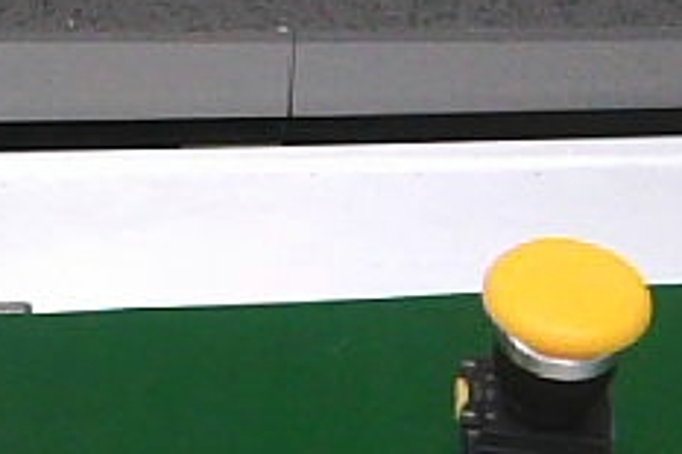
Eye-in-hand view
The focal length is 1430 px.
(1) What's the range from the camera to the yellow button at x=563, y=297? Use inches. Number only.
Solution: 13.4
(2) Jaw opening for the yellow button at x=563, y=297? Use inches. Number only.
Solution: 1.5
